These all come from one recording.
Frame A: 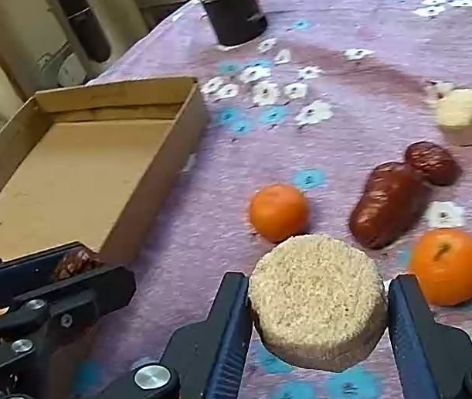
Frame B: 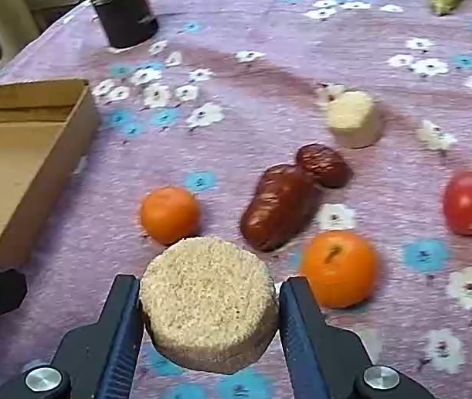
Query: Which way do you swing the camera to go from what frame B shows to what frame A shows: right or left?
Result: left
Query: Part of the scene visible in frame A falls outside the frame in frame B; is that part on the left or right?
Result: left
